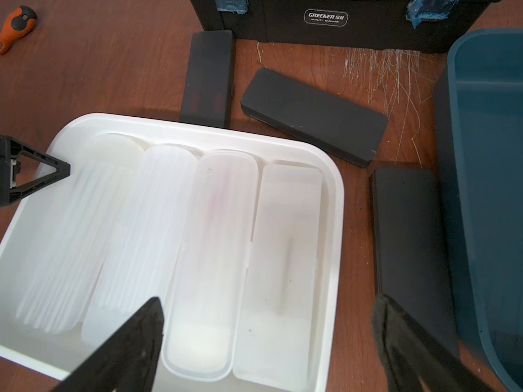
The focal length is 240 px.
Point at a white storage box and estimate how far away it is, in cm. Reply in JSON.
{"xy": [199, 133], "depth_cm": 28.1}
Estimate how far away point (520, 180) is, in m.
0.298
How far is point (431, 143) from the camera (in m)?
0.320
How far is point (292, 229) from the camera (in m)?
0.264
